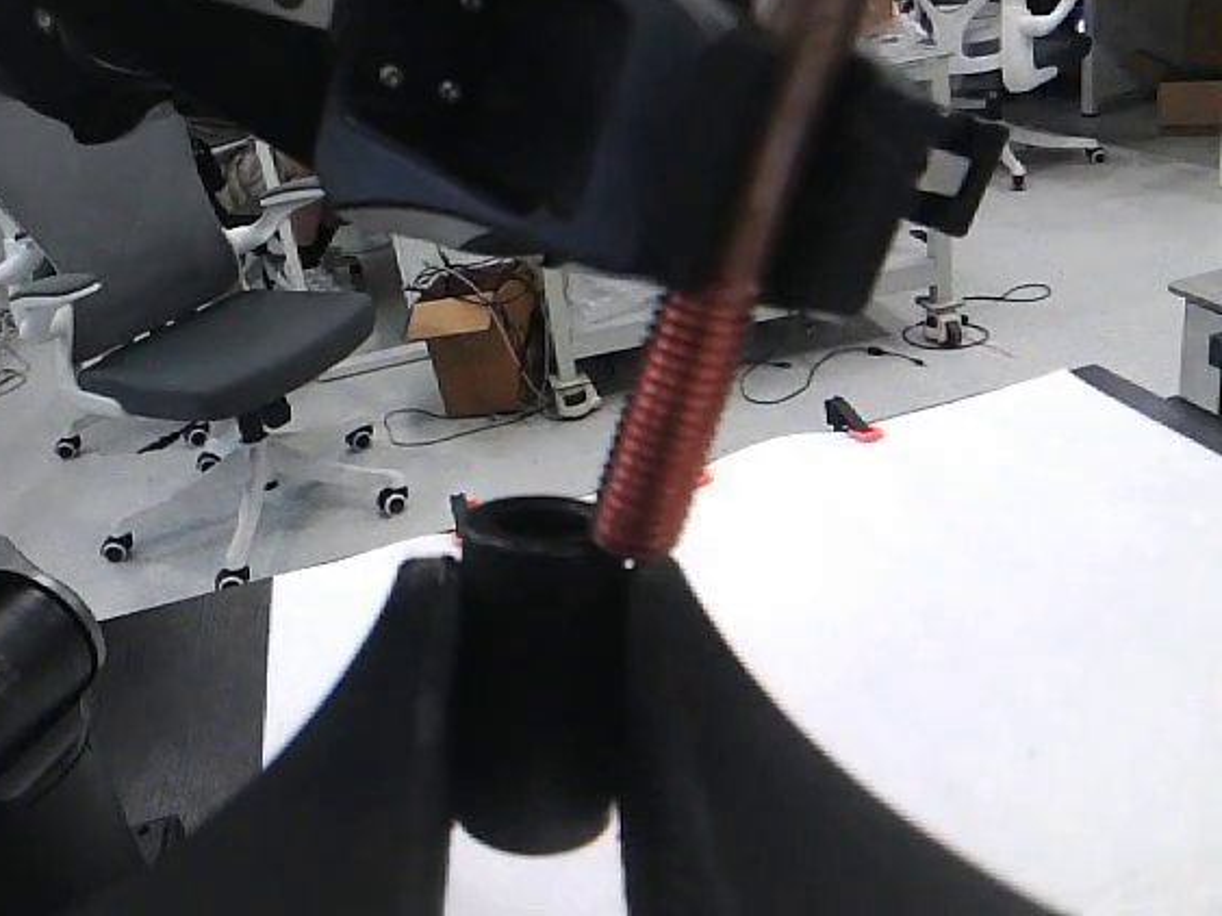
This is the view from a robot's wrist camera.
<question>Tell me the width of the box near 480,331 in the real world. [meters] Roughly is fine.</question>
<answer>0.27 m, roughly.</answer>
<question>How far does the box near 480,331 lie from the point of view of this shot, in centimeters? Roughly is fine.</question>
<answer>Depth: 239 cm.</answer>
